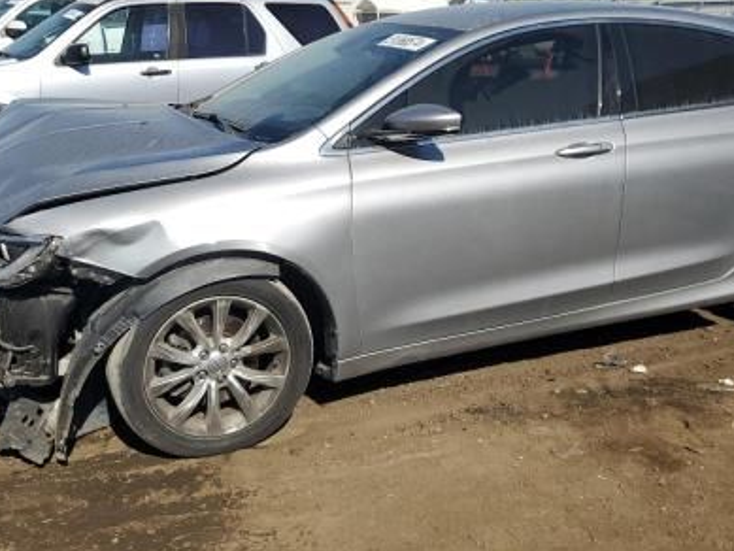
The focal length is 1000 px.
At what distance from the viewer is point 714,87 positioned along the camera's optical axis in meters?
4.83

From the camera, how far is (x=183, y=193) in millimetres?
3790

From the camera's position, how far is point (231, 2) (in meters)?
9.06

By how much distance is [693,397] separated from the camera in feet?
14.5

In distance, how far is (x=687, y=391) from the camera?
176 inches

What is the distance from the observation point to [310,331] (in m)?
4.02

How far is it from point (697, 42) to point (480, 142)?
4.61 ft

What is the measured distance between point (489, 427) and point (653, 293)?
1.17 m

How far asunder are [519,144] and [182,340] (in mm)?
1651

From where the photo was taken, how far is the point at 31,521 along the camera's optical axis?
11.8 ft

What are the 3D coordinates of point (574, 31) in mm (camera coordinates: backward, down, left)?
(-4563, -1137, -965)

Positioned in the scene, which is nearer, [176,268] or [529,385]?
[176,268]

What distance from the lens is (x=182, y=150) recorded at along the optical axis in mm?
4064

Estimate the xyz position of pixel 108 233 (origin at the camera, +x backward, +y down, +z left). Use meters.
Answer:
(-3.67, -0.16, 0.93)

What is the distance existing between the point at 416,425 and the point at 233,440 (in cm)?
76

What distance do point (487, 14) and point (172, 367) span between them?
220 cm

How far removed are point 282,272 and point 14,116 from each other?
2108mm

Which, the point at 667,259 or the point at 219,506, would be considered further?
the point at 667,259

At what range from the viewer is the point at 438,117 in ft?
12.8

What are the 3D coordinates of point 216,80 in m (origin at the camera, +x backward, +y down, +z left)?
(-8.93, -1.74, 1.34)

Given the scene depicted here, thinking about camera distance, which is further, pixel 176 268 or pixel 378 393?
pixel 378 393
